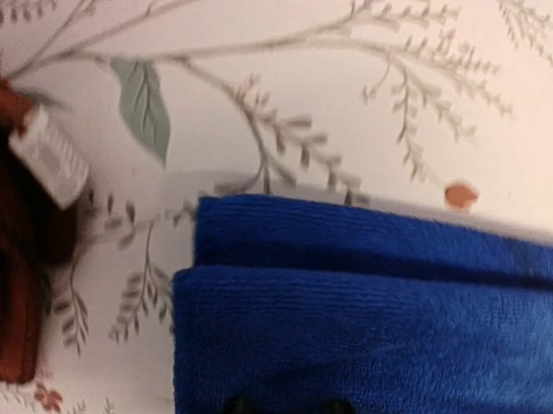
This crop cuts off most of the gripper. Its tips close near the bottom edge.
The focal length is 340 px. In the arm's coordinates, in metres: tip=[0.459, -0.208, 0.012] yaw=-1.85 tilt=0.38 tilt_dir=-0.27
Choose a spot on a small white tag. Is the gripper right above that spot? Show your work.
Small white tag: pixel (49, 153)
Where the gripper would land: (288, 411)
Gap right in the image ≈ -0.061 m
Gap up in the image ≈ 0.075 m
Image right, in the arm's axes = (cos(yaw), sin(yaw)) = (cos(-1.85), sin(-1.85)) = (-0.276, -0.961)
Image up, in the arm's axes = (-sin(yaw), cos(yaw)) = (0.961, -0.276)
Move = gap right · image right + gap up · image up = -0.061 · (-0.276, -0.961) + 0.075 · (0.961, -0.276) = (0.089, 0.038) m
New position = tip + move = (0.459, -0.208) + (0.089, 0.038) = (0.548, -0.170) m
Length of the move = √(0.089² + 0.038²) = 0.097 m
Lined up (within 0.02 m)? 0.097 ≥ 0.02, so no
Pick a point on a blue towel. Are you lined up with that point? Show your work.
Blue towel: pixel (466, 340)
Where the gripper would land: (288, 411)
Gap right in the image ≈ 0.053 m
Gap up in the image ≈ 0.021 m
Image right, in the arm's axes = (cos(yaw), sin(yaw)) = (cos(-1.85), sin(-1.85)) = (-0.276, -0.961)
Image up, in the arm's axes = (-sin(yaw), cos(yaw)) = (0.961, -0.276)
Move = gap right · image right + gap up · image up = 0.053 · (-0.276, -0.961) + 0.021 · (0.961, -0.276) = (0.006, -0.057) m
New position = tip + move = (0.459, -0.208) + (0.006, -0.057) = (0.465, -0.265) m
Length of the move = √(0.006² + (-0.057)²) = 0.057 m
Lined up (within 0.02 m)? 0.057 ≥ 0.02, so no
